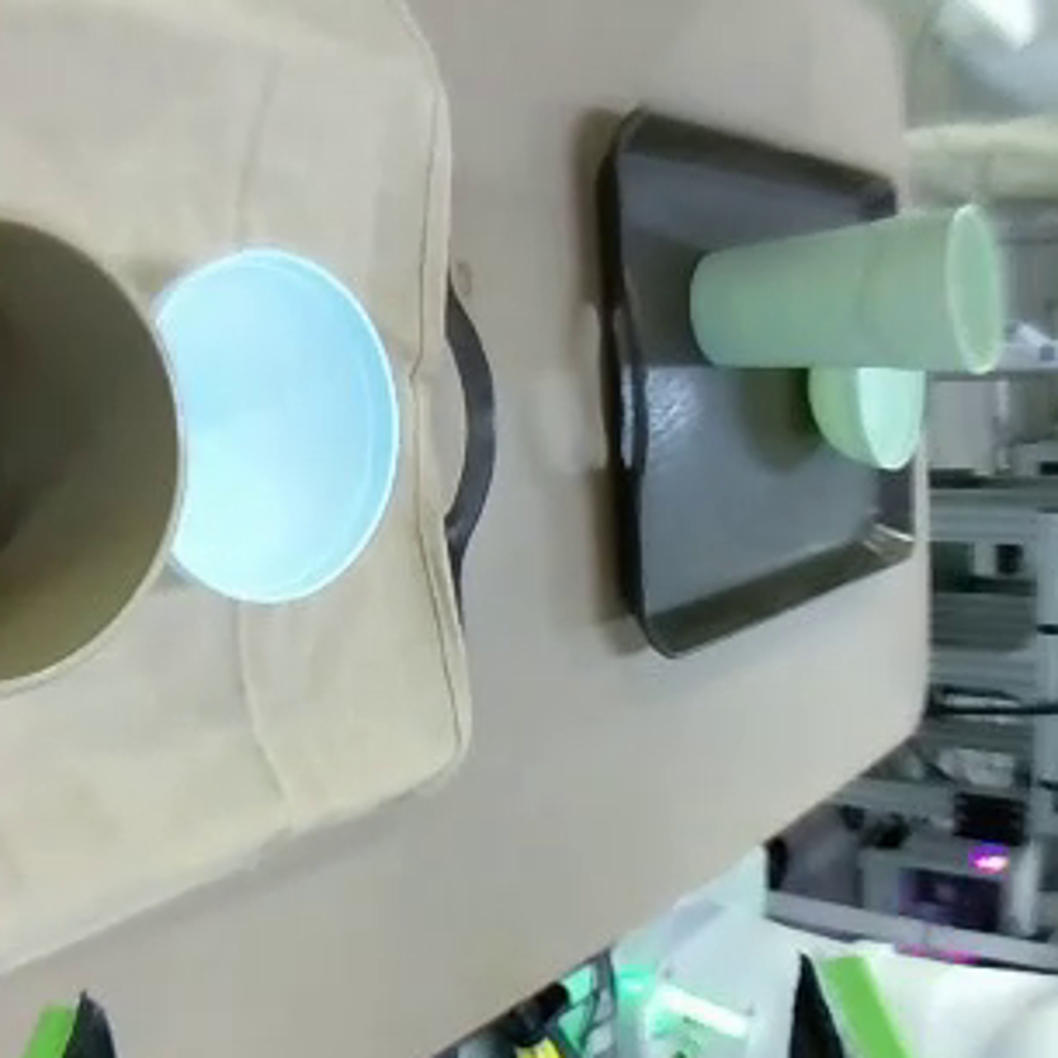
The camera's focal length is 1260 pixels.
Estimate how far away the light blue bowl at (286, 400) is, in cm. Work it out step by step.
Real size ≈ 11.3 cm
Opposite edges: (268, 253), (292, 599)
Size in pixels = √((292 - 268)² + (599 - 253)²) = 347 px
Distance from the camera = focal length × real size / size in pixels = 1260 × 11.3 / 347 = 41.0 cm
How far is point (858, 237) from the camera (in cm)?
61.3
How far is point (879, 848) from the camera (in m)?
3.072
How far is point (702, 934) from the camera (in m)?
0.978
